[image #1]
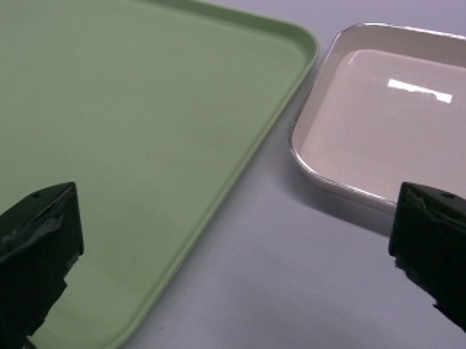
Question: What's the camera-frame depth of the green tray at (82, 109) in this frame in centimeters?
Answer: 22.3

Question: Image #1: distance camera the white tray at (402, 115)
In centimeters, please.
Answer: 21.3

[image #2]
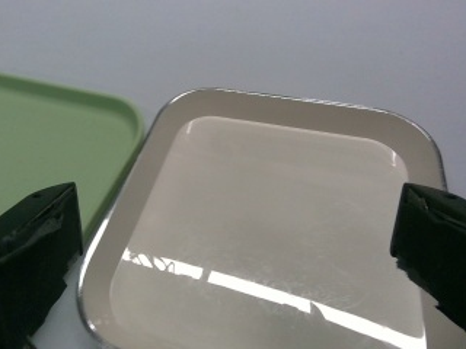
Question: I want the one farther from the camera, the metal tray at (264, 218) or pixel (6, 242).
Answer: metal tray at (264, 218)

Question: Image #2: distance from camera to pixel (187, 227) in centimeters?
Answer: 16.3

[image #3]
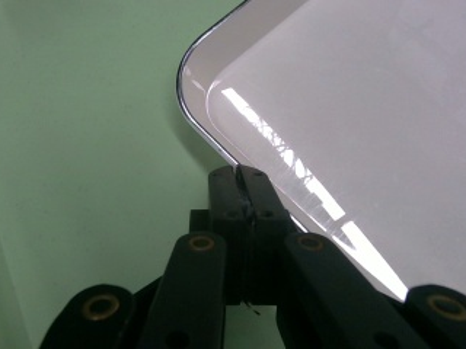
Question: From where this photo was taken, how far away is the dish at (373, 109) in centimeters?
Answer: 13.1

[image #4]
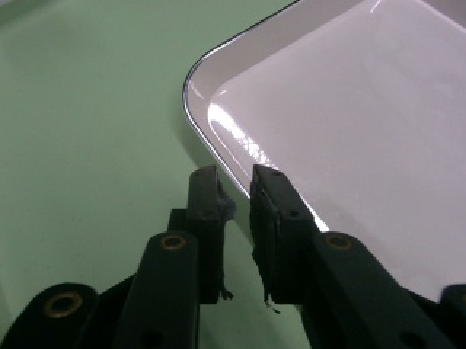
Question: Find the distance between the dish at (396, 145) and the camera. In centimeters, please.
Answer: 14.5

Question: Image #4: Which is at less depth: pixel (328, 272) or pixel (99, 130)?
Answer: pixel (328, 272)

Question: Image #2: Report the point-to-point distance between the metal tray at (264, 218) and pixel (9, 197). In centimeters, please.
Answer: 14.6

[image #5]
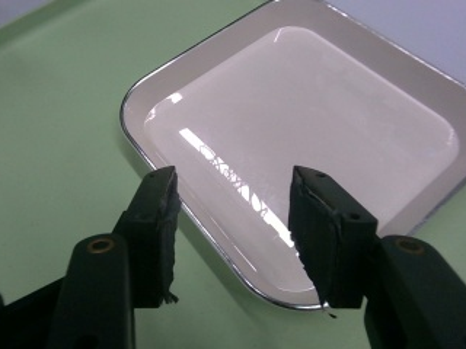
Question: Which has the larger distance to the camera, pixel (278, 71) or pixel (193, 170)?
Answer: pixel (278, 71)

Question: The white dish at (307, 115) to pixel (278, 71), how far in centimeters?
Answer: 3.7

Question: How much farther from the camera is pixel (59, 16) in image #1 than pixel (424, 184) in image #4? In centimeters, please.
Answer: 15.8

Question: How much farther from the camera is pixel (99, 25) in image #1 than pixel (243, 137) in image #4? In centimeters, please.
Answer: 13.1

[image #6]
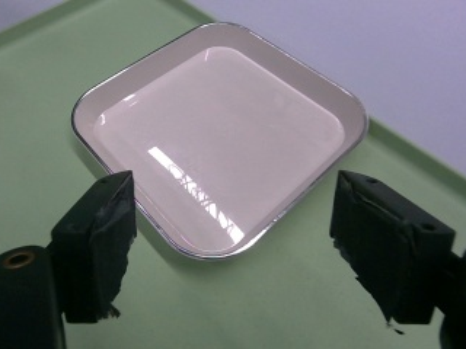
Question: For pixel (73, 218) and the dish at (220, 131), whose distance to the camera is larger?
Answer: dish at (220, 131)

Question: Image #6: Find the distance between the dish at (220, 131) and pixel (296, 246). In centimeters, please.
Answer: 9.1

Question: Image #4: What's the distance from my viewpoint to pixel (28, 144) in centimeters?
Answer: 15.9

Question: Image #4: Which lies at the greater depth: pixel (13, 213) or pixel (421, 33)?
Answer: pixel (421, 33)

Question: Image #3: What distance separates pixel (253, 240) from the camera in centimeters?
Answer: 7.8

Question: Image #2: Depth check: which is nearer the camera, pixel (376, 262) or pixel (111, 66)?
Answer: pixel (376, 262)

